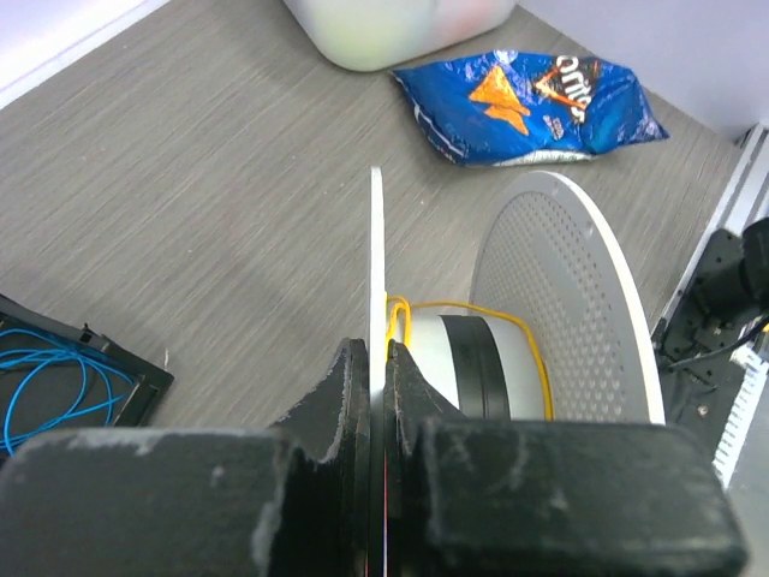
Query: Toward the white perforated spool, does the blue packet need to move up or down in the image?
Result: Down.
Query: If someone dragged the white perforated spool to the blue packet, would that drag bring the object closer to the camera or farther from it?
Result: Farther.
